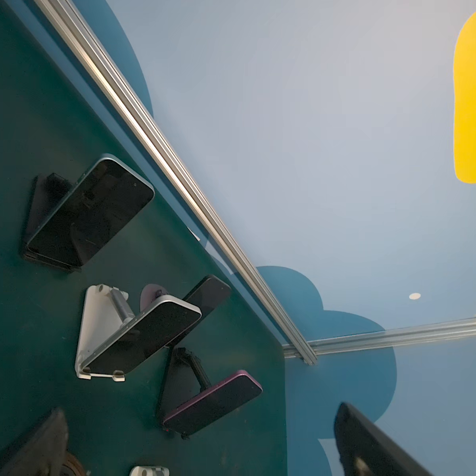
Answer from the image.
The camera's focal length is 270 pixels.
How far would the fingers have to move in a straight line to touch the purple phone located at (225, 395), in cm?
~31.4 centimetres

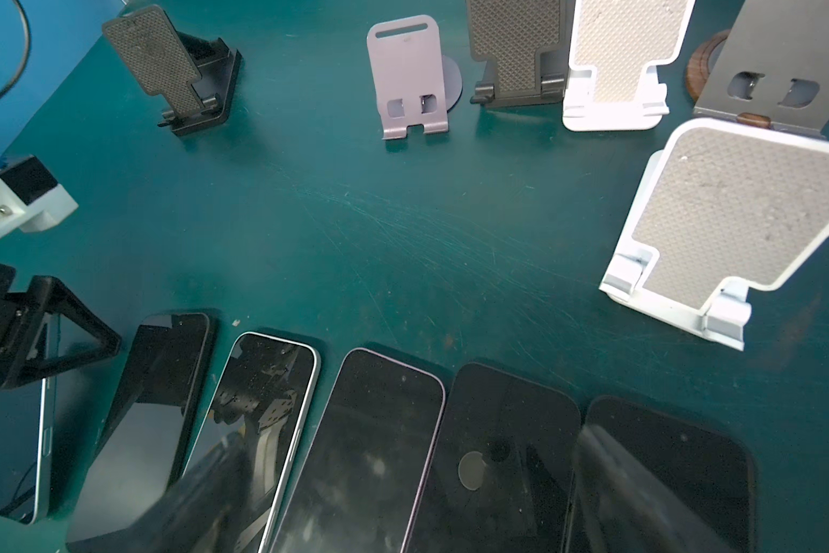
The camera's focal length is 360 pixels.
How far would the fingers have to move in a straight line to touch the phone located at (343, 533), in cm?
~15.0 centimetres

